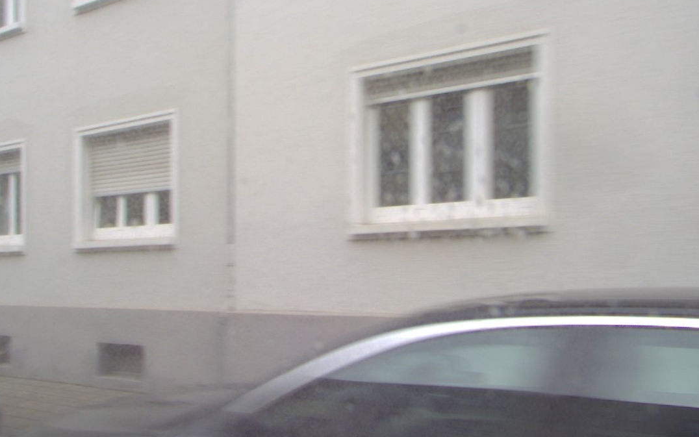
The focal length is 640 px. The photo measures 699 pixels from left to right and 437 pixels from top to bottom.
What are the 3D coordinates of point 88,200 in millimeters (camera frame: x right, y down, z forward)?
(-3555, -247, 8463)

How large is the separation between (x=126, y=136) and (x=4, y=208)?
3.13m

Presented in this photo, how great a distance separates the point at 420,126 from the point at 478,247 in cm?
129

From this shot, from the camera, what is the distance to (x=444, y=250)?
5790 mm

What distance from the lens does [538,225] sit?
17.6 feet

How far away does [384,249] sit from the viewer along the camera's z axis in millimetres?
6054

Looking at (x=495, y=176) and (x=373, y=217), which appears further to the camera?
(x=373, y=217)

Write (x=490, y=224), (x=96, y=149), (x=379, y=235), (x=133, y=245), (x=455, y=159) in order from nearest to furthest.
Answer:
(x=490, y=224)
(x=379, y=235)
(x=133, y=245)
(x=96, y=149)
(x=455, y=159)

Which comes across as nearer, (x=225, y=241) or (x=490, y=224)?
(x=490, y=224)

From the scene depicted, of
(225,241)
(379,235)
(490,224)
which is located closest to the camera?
(490,224)

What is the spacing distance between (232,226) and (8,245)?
4.28 m

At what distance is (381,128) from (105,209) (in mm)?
4412

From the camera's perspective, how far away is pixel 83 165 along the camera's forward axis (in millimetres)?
8458

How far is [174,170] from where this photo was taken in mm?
7631

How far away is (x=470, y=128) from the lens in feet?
19.3

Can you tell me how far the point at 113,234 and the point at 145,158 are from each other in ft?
3.64

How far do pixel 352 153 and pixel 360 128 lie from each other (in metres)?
0.24

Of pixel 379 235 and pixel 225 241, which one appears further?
pixel 225 241

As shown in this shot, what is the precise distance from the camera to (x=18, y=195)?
369 inches

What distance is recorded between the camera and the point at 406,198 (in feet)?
89.6

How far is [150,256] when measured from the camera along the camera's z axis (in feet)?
25.2

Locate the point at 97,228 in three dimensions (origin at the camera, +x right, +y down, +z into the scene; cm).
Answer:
(-346, 12, 852)

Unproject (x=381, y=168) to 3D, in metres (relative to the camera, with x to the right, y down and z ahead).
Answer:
(0.30, -0.47, 6.39)
